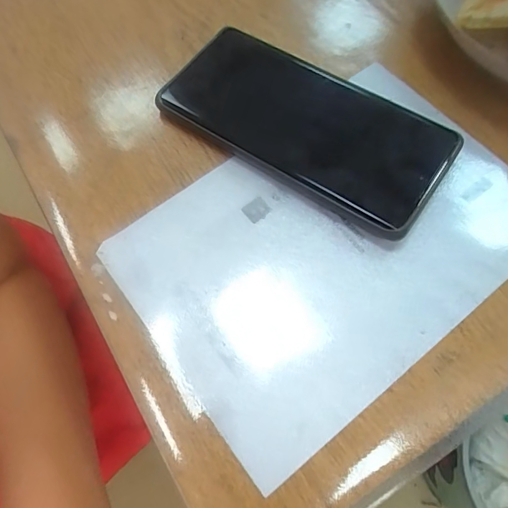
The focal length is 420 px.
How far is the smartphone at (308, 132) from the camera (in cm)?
24.4
